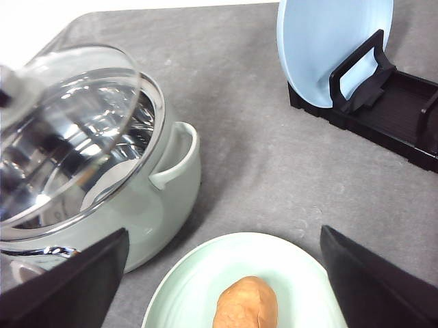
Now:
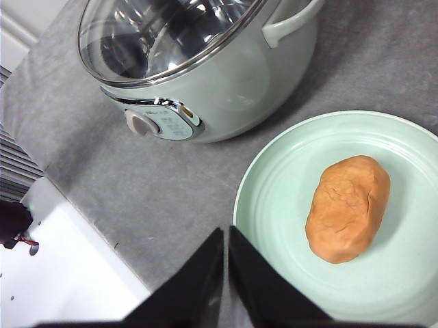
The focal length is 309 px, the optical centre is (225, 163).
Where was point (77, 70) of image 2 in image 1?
out of view
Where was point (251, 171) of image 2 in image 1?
[153, 305]
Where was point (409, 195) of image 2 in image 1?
[295, 305]
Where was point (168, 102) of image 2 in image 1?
[59, 249]
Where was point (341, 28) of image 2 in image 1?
[221, 160]
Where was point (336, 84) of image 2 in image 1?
[223, 207]
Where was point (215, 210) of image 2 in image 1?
out of view
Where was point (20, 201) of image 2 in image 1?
out of view
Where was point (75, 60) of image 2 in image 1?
out of view
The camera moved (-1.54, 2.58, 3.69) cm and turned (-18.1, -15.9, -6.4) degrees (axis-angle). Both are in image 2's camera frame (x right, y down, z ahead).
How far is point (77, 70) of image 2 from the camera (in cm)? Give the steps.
Same point in image 1: out of view, so can't triangulate
Depth by eye: about 58.6 cm
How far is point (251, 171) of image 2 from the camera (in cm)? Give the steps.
Same point in image 1: (153, 305)
Lens distortion: small
With the camera's turn undone = (153, 305) rotated by (18.1, 15.9, 6.4) degrees = (234, 193)
Disparity in y = 193 - 171 = 22 px
Pixels from centre = 193 - 163 = 30 px
Depth = (focal length * move down - pixels from centre * move ahead) / disparity = (309 * 2.58 - 30 * 3.69) / 22 = (797.22 - 110.7) / 22 = 686.52 / 22 = 31.2 cm
